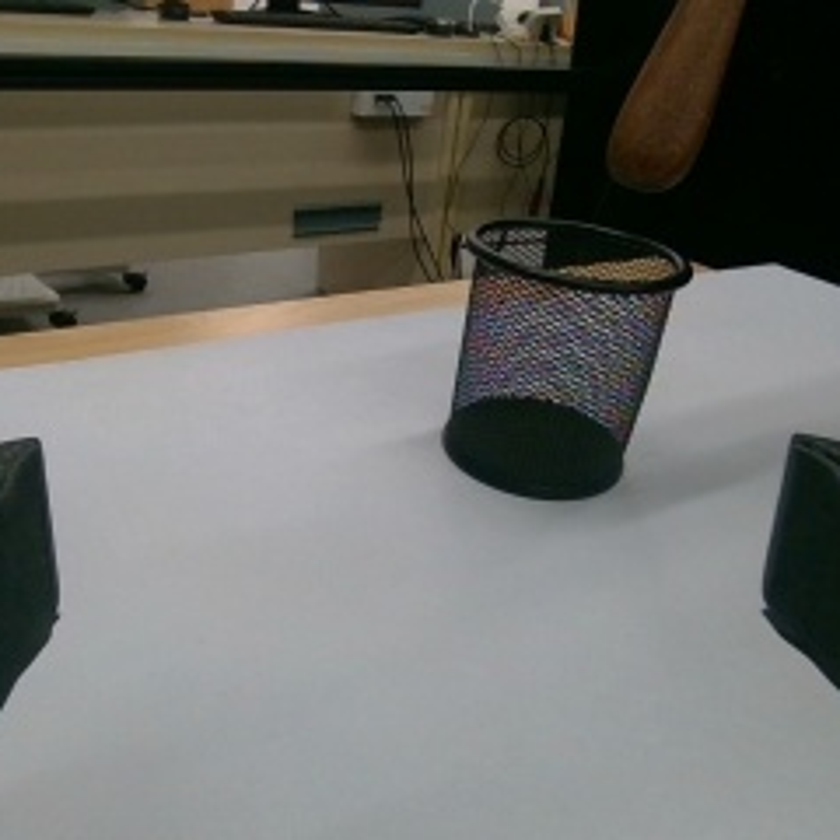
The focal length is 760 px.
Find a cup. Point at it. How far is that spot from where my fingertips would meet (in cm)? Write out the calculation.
Where the fingertips would meet: at (391, 470), depth ~ 11.4 cm
Cup: at (575, 285), depth ~ 27.6 cm
Forward = object depth - fingertip depth = 27.6 - 11.4 = 16.2 cm
Right of the fingertips ~ 8.1 cm
Down from the fingertips ~ -5.7 cm
Straight-line distance = sqrt(forward**2 + right**2 + down**2) = sqrt(16.2**2 + 8.1**2 + (-5.7)**2) = 19.0 cm
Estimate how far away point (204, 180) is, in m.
1.466
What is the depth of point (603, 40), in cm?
141.1
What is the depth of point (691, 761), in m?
0.213
